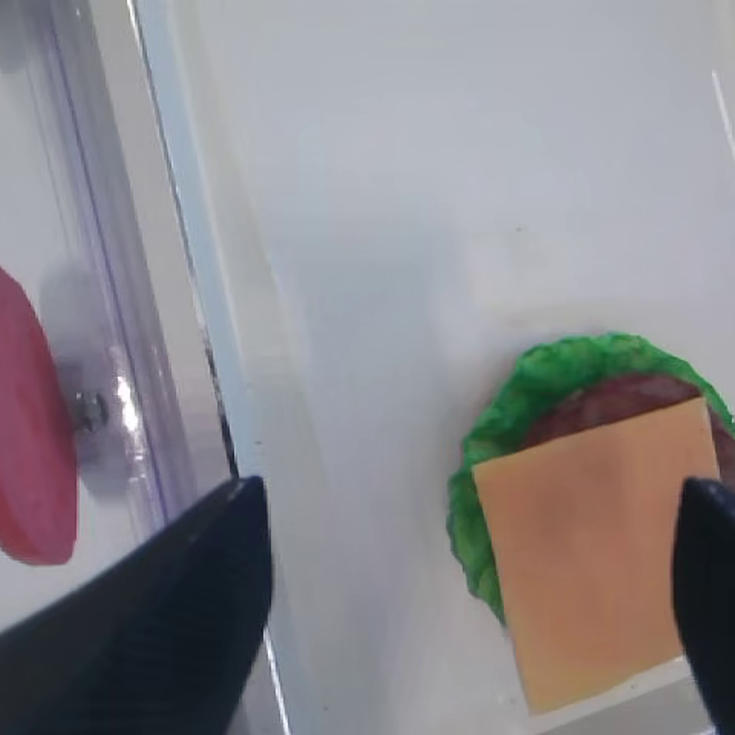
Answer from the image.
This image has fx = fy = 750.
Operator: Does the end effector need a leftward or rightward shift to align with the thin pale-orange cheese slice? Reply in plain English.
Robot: Right, that's it.
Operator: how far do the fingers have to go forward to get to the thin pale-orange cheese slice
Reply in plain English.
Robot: It's 10.5 centimeters.
